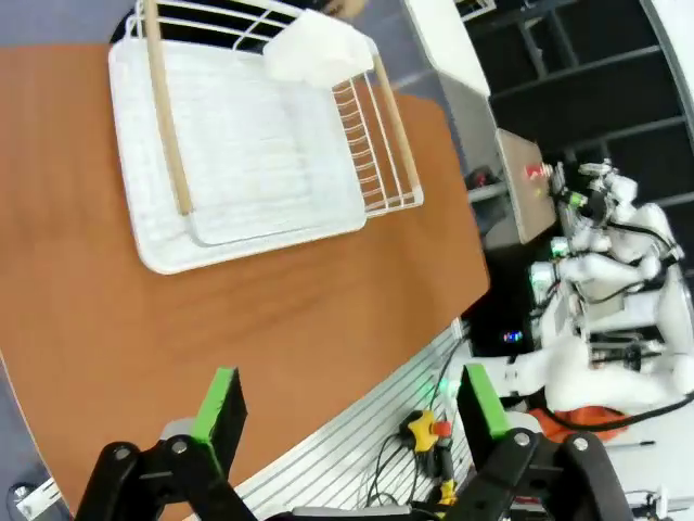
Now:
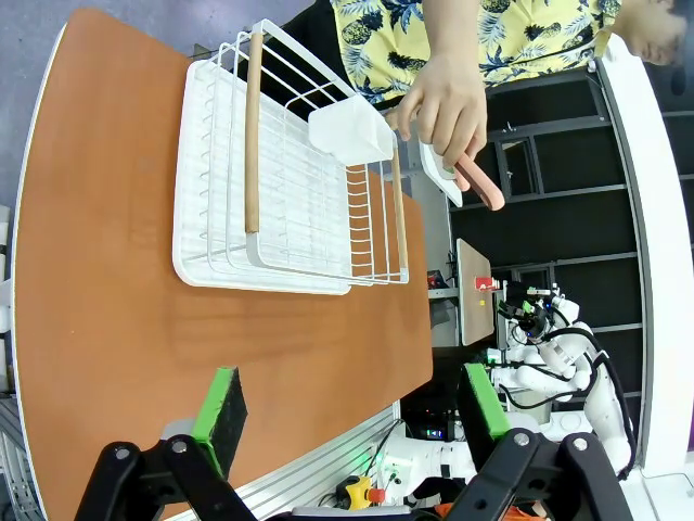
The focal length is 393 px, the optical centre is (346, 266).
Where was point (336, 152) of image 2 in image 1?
[308, 78]
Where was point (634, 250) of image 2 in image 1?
[682, 113]
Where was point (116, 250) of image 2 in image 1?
[77, 267]
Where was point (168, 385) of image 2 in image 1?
[168, 381]
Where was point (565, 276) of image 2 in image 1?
[620, 148]
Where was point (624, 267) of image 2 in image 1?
[675, 134]
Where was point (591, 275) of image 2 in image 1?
[644, 144]
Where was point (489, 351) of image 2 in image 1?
[554, 241]
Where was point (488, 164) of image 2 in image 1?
[515, 45]
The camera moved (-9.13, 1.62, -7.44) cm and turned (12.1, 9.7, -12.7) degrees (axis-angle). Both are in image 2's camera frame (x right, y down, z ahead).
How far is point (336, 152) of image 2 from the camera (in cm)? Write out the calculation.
In image 1: (308, 78)
Lens distortion: too large to triangulate
Depth by eye ≈ 68.9 cm
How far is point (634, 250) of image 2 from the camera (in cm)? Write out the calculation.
In image 1: (682, 113)
Lens distortion: too large to triangulate
Depth by eye ≈ 416.6 cm
